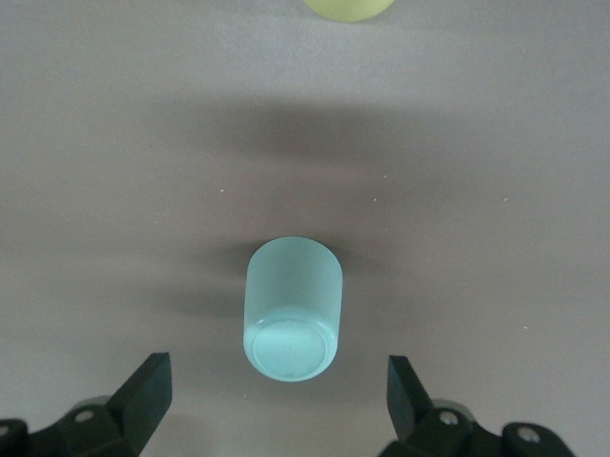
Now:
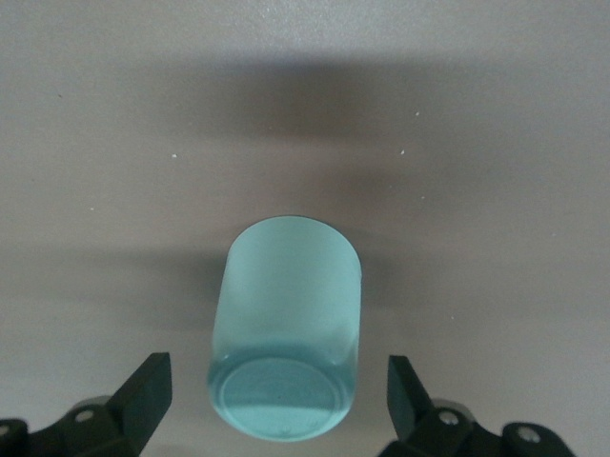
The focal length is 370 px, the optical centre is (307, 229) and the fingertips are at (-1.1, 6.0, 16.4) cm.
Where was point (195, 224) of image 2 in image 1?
[223, 238]
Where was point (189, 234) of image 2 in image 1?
[217, 246]
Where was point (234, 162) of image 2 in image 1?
[252, 186]
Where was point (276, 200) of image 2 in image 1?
[284, 222]
